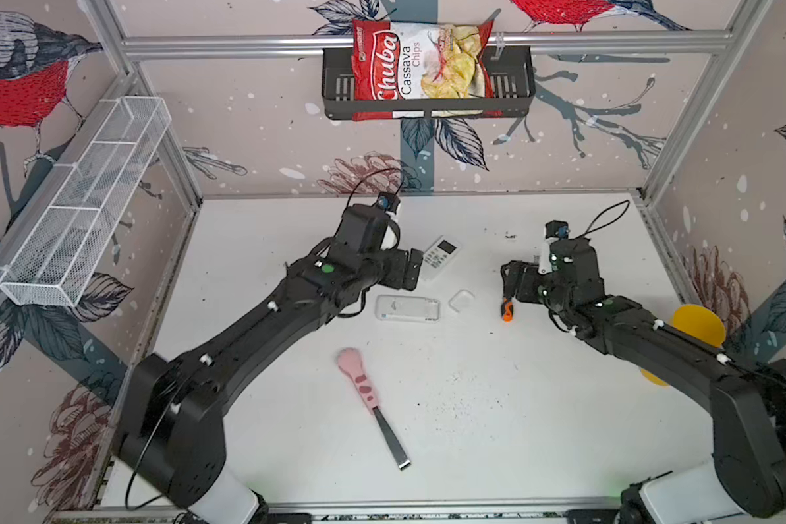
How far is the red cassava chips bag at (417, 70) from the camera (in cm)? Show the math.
Real size ~ 25.0 cm
Opposite edges: (350, 70), (484, 70)
Size in the image = 484 - 350 = 134 px
Focal length ~ 480 px
Distance from the camera = focal length * real size / size in the image = 480 * 25.0 / 134 = 89.6 cm
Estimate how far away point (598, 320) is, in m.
0.642
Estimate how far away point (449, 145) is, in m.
1.180
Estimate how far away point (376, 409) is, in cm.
86.5
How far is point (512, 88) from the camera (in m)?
0.955
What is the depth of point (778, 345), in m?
0.859
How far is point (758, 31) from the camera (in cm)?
91.0
